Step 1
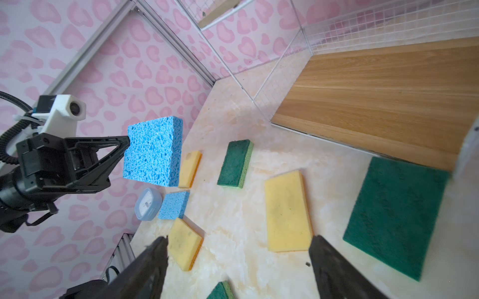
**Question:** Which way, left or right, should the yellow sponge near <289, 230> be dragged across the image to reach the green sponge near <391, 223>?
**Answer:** right

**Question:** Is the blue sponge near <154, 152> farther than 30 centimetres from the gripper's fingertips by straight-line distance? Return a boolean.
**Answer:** false

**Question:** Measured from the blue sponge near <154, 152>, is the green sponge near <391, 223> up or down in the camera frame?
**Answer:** down

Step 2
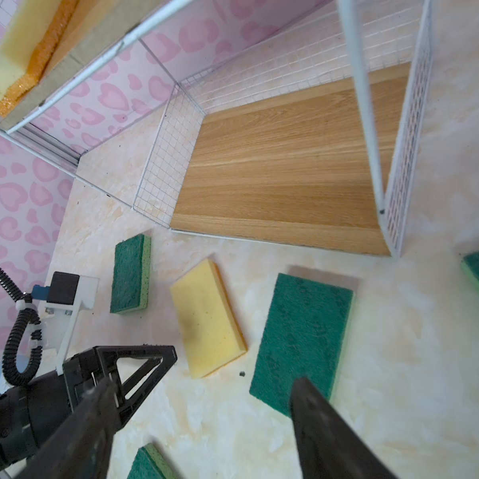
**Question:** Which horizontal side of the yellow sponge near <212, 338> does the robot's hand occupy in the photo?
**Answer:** left

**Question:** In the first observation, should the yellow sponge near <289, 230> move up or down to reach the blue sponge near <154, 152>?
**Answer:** up

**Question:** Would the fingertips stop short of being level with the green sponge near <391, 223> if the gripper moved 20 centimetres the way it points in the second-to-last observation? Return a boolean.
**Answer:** false

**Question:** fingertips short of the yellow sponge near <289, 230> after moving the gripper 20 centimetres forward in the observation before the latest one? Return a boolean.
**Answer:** false

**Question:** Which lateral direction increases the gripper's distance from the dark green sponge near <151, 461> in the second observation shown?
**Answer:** right

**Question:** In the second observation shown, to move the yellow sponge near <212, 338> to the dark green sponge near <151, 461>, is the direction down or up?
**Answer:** down

